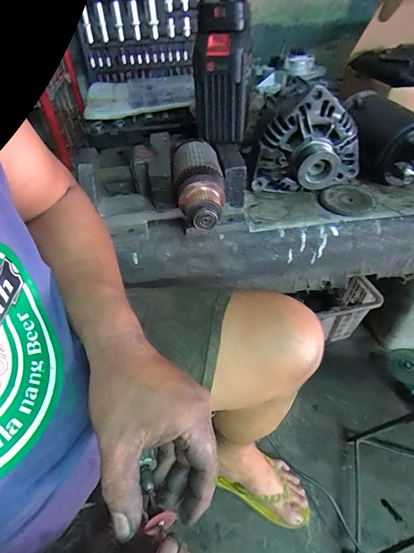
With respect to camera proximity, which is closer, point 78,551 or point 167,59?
point 78,551

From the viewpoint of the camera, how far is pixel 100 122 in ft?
2.320

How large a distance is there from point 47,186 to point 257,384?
1.057 ft

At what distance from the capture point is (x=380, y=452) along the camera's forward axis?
800 millimetres

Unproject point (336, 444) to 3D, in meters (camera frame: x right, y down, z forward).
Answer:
(0.320, 0.414, 0.815)

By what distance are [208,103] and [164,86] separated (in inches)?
15.65

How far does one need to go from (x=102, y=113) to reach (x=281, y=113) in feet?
1.301

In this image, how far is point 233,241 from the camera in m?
0.515

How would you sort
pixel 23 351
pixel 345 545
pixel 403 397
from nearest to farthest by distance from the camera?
pixel 23 351
pixel 345 545
pixel 403 397

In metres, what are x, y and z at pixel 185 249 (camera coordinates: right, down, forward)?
(-0.033, -0.042, 0.512)

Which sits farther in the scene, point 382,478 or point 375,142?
point 382,478

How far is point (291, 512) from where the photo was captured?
27.28 inches

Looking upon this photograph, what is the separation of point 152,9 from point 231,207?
0.621 metres

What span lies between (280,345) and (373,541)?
2.042 ft

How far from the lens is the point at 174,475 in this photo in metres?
0.271

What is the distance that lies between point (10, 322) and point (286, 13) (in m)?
0.987

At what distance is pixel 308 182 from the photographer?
1.704ft

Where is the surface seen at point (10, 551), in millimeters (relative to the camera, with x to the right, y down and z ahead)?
(-154, 215, 259)

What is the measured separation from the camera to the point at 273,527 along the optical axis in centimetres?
70.9

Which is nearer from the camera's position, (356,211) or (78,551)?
(78,551)

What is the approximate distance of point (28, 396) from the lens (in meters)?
0.265

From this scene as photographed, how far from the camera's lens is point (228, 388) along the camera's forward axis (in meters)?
0.388

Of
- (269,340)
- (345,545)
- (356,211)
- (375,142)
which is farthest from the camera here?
(345,545)
